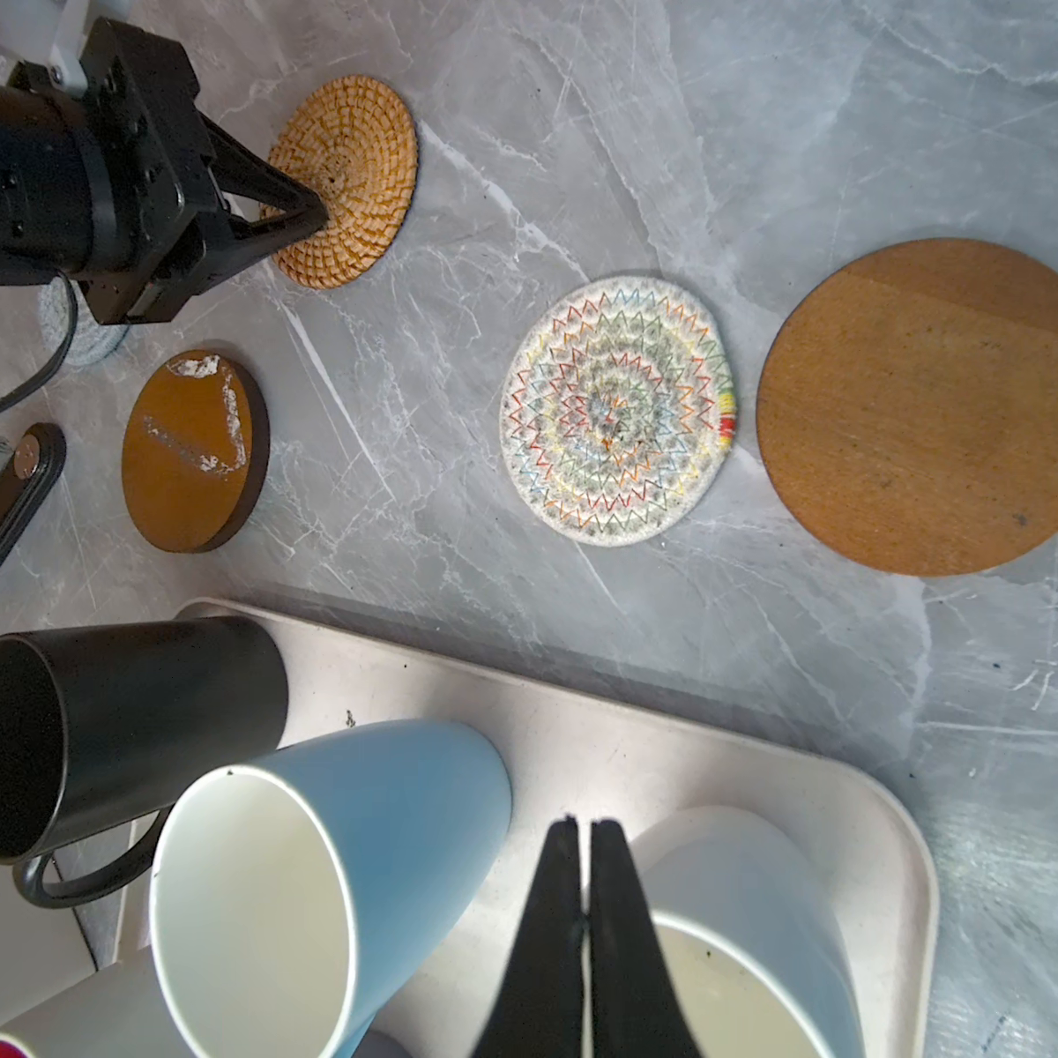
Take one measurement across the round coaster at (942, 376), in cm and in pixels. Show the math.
Real span ≈ 10.8 cm
Opposite edges: (938, 239), (938, 575)
Span in the image = 575 - 239 = 336 px
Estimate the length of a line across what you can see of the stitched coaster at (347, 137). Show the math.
Real span ≈ 10.8 cm
Opposite edges: (338, 79), (350, 279)
Span in the image = sqrt((350 - 338)^2 + (279 - 79)^2) = 200 px
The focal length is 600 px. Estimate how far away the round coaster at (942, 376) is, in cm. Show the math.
Depth = focal length * real span / span in the image = 600 * 10.8 / 336 = 19.3 cm
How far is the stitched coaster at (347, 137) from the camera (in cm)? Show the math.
Depth = focal length * real span / span in the image = 600 * 10.8 / 200 = 32.4 cm
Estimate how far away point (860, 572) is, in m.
0.22
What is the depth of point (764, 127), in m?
0.24
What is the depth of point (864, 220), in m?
0.23
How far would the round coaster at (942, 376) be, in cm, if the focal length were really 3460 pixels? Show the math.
Depth = focal length * real span / span in the image = 3460 * 10.8 / 336 = 111.2 cm
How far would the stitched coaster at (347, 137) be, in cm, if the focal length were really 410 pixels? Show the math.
Depth = focal length * real span / span in the image = 410 * 10.8 / 200 = 22.1 cm
